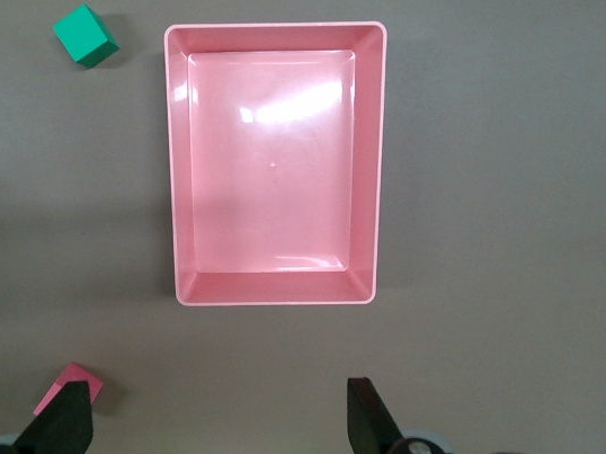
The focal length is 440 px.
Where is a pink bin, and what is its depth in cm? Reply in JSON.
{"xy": [276, 103], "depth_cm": 57.5}
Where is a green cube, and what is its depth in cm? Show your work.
Position in the image: (81, 32)
Edge pixels: (66, 49), (104, 24)
Apparent span = √((104 − 66)² + (49 − 24)²) = 45 px
Physical span ≈ 5.4 cm
Distance from the camera = focal length × physical span / apparent span = 440 × 5.4 / 45 = 52.8 cm
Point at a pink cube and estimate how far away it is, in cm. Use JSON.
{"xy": [73, 373], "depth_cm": 63.9}
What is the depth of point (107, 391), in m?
0.665
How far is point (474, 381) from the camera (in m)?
0.654
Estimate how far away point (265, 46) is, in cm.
54.3
